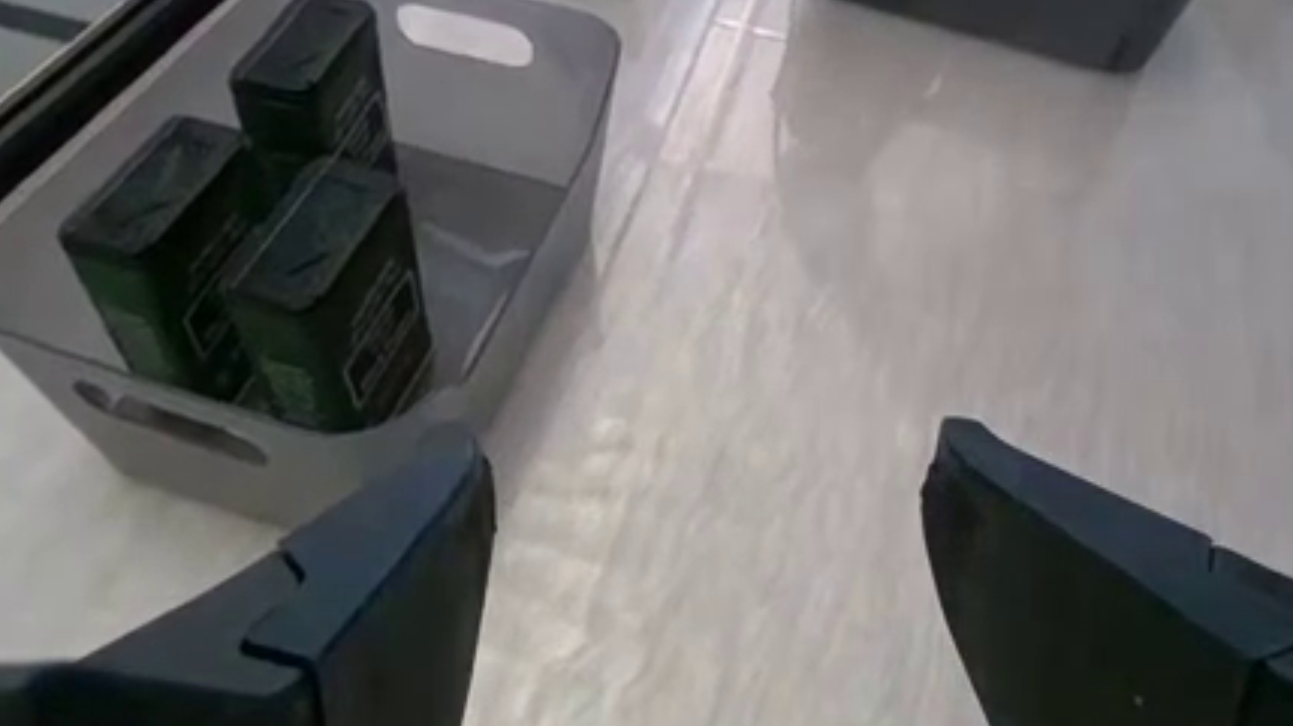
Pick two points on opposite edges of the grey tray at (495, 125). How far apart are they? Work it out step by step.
Physical size ≈ 21.7 cm
Edges: (106, 455), (572, 9)
Size in the image = √((572 − 106)² + (455 − 9)²) = 645 px
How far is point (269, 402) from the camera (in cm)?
29.9
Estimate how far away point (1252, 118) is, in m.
0.474
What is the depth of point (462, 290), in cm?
37.7
